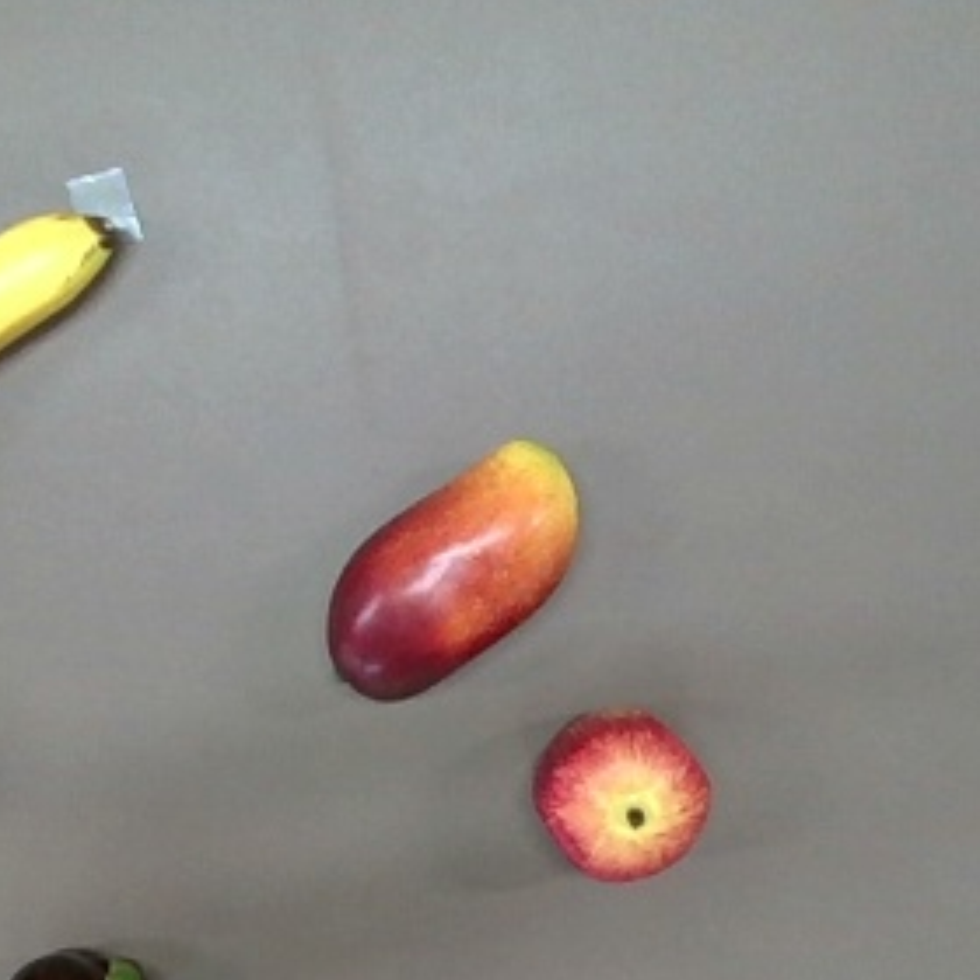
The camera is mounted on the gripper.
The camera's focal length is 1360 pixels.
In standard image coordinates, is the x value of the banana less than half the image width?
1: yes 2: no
1
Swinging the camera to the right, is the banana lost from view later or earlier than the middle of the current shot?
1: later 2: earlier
2
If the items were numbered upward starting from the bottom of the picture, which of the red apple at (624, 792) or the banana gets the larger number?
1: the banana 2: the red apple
1
